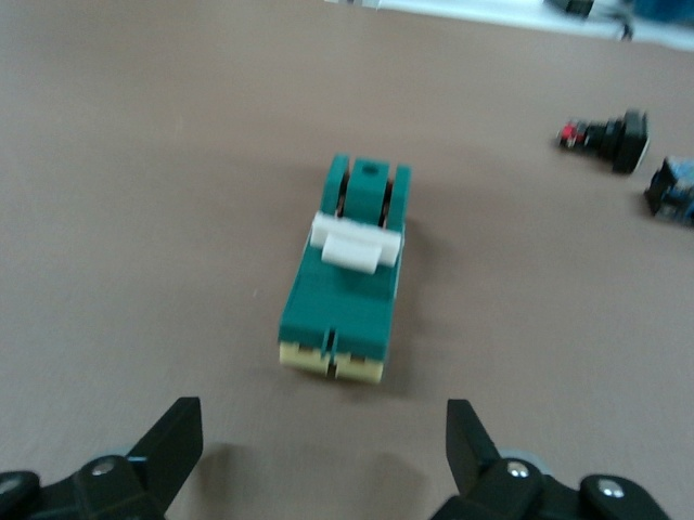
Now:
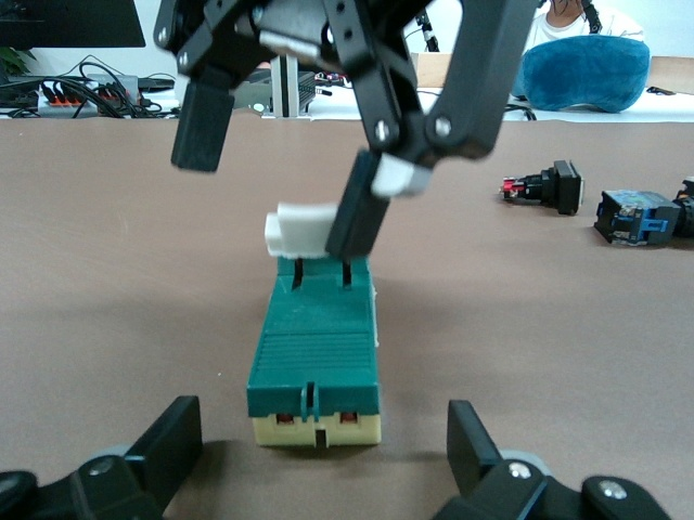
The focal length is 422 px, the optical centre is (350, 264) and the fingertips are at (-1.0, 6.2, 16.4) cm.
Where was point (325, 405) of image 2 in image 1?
[341, 347]
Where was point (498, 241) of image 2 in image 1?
[538, 194]
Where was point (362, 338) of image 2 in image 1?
[383, 297]
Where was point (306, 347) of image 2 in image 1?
[334, 294]
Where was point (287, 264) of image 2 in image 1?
[331, 199]
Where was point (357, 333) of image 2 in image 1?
[380, 291]
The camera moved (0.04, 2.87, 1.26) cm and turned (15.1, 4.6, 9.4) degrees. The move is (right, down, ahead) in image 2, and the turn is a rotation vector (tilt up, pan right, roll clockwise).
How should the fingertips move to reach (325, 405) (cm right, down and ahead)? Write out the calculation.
In image 1: (341, 347)
Lens distortion: small
Without the rotation = (341, 347) rotated by (-15.1, -4.6, -9.4) degrees = (329, 475)
Parallax in y = 475 - 405 = 70 px
Pixels from centre = 475 - 264 = 211 px
Depth = (focal length * move down - pixels from centre * move ahead) / parallax = (422 * 2.87 - 211 * 1.26) / 70 = (1211.14 - 265.86) / 70 = 945.28 / 70 = 13.5 cm
Right of the camera = (x - centre x) * depth / focal length = (325 - 350) * 13.5 / 422 = -0.8 cm
Down from the camera = (y - centre y) * depth / focal length = (405 - 264) * 13.5 / 422 = 4.5 cm
From the fingertips = (right, down, depth) - fingertips = (-0.8, 4.5, 13.5) - (-1.0, 6.2, 16.4) = (0.2, -1.7, -2.9) cm
Is that point where the fingertips would close? no
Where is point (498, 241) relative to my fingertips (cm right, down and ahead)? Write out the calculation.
In image 1: (538, 194)
Lens distortion: small
Without the rotation = (538, 194) rotated by (-15.1, -4.6, -9.4) degrees = (492, 280)
Parallax in y = 280 - 241 = 39 px
Pixels from centre = 280 - 264 = 16 px
Depth = (focal length * move down - pixels from centre * move ahead) / parallax = (422 * 2.87 - 16 * 1.26) / 39 = (1211.14 - 20.16) / 39 = 1190.98 / 39 = 30.5 cm
Right of the camera = (x - centre x) * depth / focal length = (498 - 350) * 30.5 / 422 = 10.7 cm
Down from the camera = (y - centre y) * depth / focal length = (241 - 264) * 30.5 / 422 = -1.7 cm
From the fingertips = (right, down, depth) - fingertips = (10.7, -1.7, 30.5) - (-1.0, 6.2, 16.4) = (11.7, -7.9, 14.1) cm
Is that point where the fingertips would close? no
